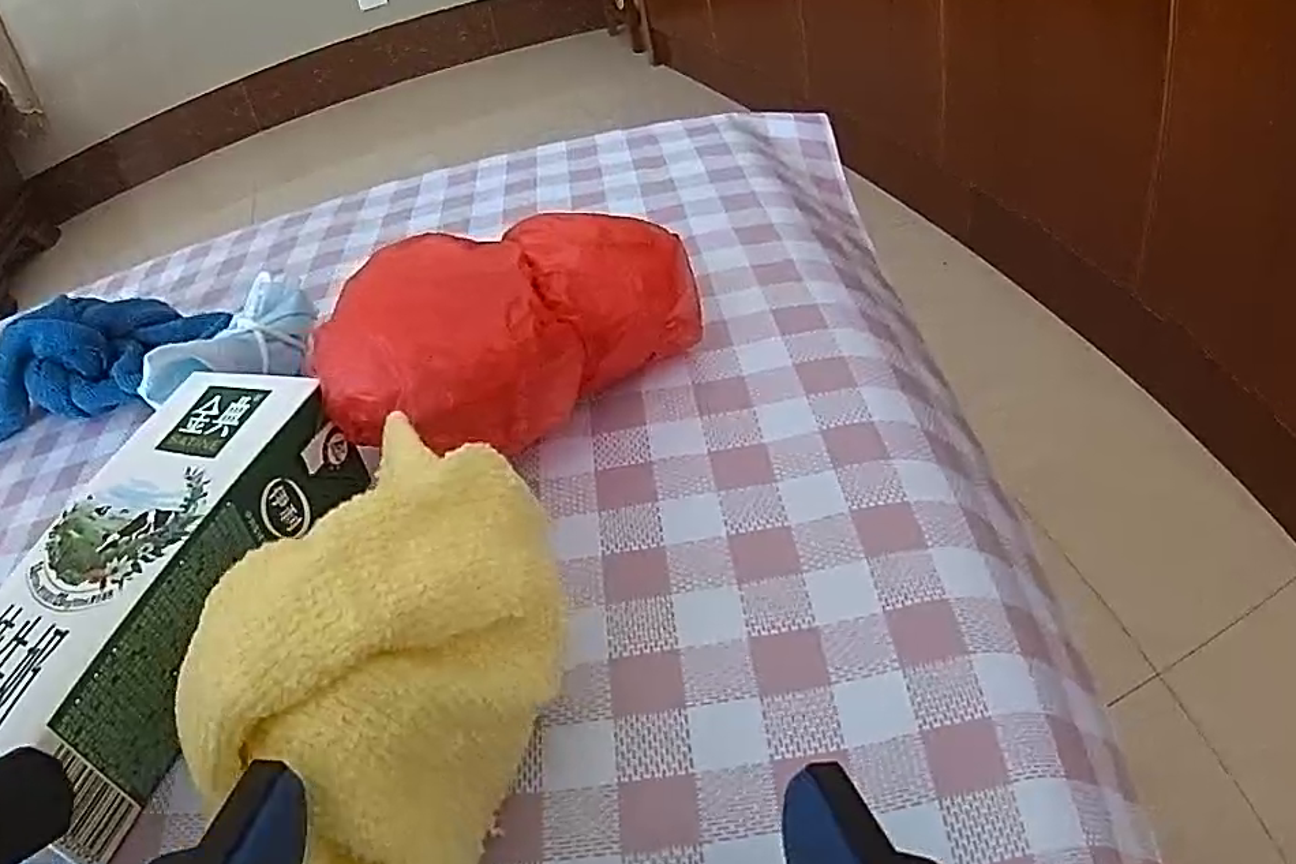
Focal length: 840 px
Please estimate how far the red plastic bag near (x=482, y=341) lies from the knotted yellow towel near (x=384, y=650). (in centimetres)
Taking depth into account, the red plastic bag near (x=482, y=341) and the knotted yellow towel near (x=384, y=650) are 9.0cm apart.
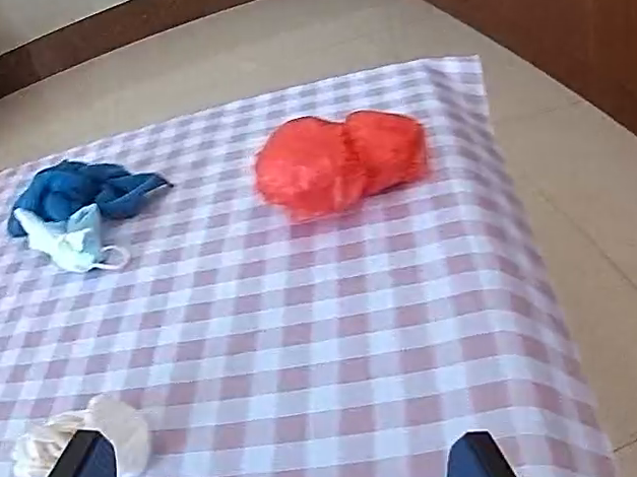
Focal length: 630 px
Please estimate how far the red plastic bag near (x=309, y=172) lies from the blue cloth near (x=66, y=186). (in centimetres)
Taking depth into account, the red plastic bag near (x=309, y=172) and the blue cloth near (x=66, y=186) are 19.9cm apart.
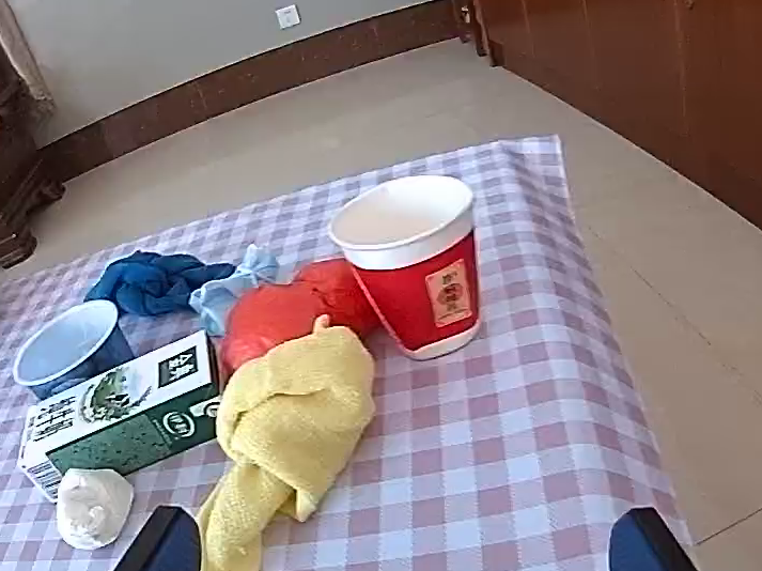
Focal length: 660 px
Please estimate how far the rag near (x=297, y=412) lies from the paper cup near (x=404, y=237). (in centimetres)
Taking depth into account, the rag near (x=297, y=412) and the paper cup near (x=404, y=237) are 10.2cm apart.
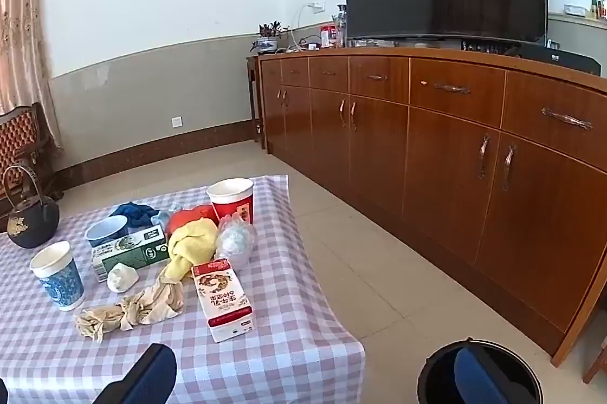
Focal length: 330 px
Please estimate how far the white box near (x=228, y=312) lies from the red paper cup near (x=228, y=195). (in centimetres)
Taking depth into account, the white box near (x=228, y=312) and the red paper cup near (x=228, y=195) are 21.3cm apart.
